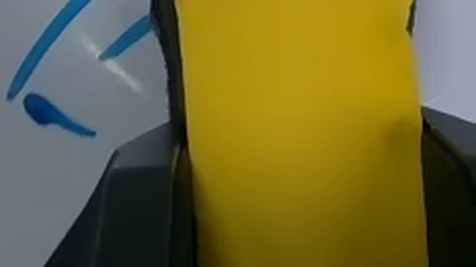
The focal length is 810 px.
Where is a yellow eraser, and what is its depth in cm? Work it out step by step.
Location: (292, 200)
Edges: (191, 172), (419, 164)
Apparent size = sqrt((419 - 191)**2 + (172 - 164)**2) = 228 px
Physical size ~ 2.6 cm
Depth = focal length * physical size / apparent size = 810 * 2.6 / 228 = 9.2 cm
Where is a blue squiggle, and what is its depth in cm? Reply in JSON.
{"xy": [52, 27], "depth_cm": 11.8}
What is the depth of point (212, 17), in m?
0.096
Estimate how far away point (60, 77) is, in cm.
11.8
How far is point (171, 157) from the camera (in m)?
0.086
